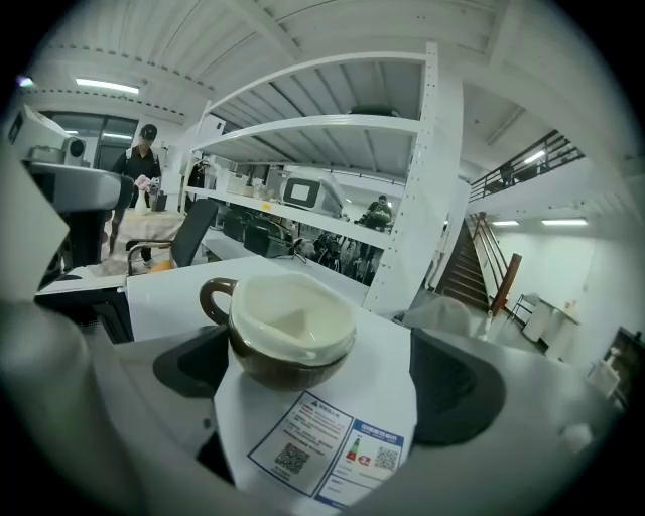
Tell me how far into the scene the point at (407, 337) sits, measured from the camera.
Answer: about 0.7 feet
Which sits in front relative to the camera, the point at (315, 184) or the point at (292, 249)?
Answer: the point at (315, 184)
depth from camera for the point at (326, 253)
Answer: about 4.8 feet
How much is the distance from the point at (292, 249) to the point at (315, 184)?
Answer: about 2.0 feet
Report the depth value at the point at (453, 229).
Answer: about 7.1 feet
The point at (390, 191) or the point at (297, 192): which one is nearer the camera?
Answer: the point at (297, 192)
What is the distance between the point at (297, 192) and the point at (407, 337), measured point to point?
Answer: about 2.7 feet
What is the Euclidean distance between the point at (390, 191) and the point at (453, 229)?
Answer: about 8.4 feet
